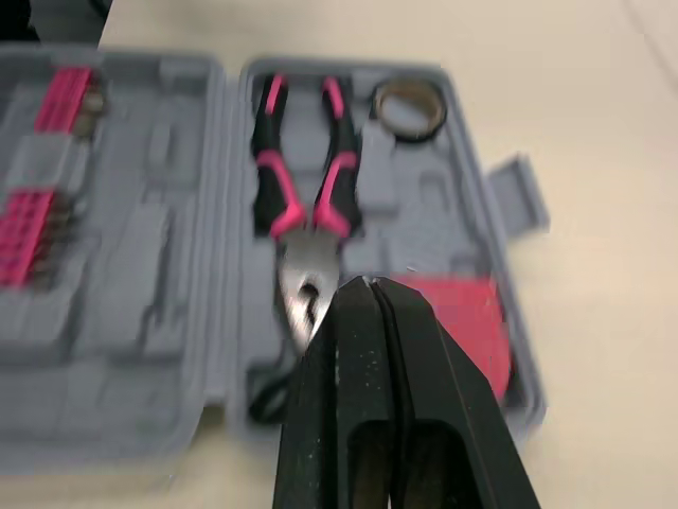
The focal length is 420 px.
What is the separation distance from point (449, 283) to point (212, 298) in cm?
9.7

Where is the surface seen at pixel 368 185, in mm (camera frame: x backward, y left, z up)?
(-196, -15, 36)

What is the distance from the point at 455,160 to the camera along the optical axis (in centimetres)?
21.5

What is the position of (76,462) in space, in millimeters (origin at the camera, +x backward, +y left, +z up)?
(-140, 88, -68)

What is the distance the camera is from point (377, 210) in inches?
7.58

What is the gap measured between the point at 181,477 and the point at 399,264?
11.7cm

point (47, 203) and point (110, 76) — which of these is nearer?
point (47, 203)

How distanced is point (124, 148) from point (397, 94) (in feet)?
0.48

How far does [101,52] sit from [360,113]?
0.14 metres

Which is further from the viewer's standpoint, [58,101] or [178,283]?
[58,101]

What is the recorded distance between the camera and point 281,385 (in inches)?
5.85

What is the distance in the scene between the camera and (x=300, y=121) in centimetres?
21.5

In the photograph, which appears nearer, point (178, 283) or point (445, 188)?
point (178, 283)

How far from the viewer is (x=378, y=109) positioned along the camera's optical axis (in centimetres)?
22.1

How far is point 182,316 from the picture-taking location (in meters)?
0.16

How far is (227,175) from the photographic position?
193 mm

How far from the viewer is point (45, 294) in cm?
15.8
